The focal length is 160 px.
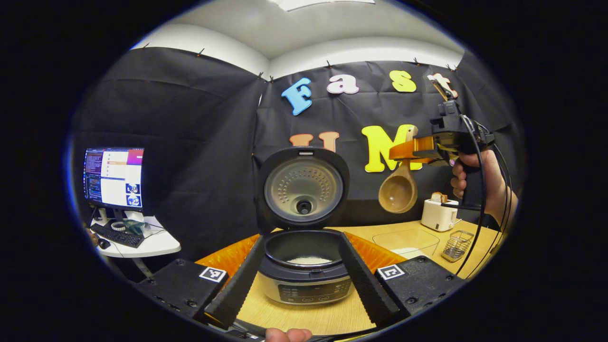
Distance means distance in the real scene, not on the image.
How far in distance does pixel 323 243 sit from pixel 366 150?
1.934 feet

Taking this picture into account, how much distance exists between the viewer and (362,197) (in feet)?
2.392

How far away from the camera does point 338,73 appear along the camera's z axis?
0.840m

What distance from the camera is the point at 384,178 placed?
0.693 metres

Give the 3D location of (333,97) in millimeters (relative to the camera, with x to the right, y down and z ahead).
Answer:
(198, -552, 848)

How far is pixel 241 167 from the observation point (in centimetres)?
90.0

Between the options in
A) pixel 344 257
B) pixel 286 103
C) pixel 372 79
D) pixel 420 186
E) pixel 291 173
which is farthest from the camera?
pixel 286 103

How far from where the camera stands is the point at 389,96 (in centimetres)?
68.3

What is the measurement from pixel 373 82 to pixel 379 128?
1.261 ft

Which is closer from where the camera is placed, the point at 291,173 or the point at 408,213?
the point at 291,173

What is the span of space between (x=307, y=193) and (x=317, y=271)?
0.704 ft

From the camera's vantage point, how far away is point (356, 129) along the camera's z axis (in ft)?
2.527

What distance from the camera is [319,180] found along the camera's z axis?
349 mm

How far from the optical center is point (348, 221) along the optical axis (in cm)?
75.9

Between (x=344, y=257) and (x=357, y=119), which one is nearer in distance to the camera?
(x=344, y=257)

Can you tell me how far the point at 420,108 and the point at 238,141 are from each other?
45.31 inches

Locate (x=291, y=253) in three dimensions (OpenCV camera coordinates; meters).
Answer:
(-0.029, 0.253, 0.360)

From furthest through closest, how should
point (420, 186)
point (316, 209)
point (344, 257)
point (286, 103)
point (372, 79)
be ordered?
point (286, 103) > point (372, 79) > point (420, 186) > point (316, 209) > point (344, 257)

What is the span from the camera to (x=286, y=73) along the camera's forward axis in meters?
1.072

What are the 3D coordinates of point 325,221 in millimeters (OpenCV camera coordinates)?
(62, 152, 389)

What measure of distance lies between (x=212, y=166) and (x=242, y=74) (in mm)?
829

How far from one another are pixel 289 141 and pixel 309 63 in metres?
0.890

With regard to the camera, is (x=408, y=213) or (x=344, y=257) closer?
(x=344, y=257)
